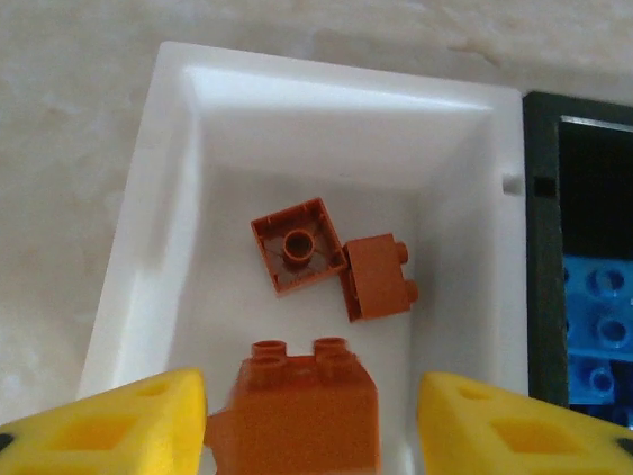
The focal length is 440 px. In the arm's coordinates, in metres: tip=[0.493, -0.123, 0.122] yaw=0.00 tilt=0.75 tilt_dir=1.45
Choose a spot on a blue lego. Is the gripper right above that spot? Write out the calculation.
Blue lego: at (620, 301)
Spot straight below the gripper: (284, 378)
Offset right in the image ≈ 0.103 m
Offset up in the image ≈ 0.025 m
Image right, in the arm's axes = (cos(yaw), sin(yaw)) = (cos(0.00), sin(0.00)) = (1.000, 0.000)
Image up, in the arm's axes = (-sin(yaw), cos(yaw)) = (0.000, 1.000)
Move = offset right * image right + offset up * image up = 0.103 * (1.000, 0.000) + 0.025 * (0.000, 1.000) = (0.103, 0.025) m
New position = tip + move = (0.493, -0.123) + (0.103, 0.025) = (0.596, -0.098) m
Length of the move = sqrt(0.103^2 + 0.025^2) = 0.106 m
Lined up (within 0.02 m)? 0.106 >= 0.02, so no
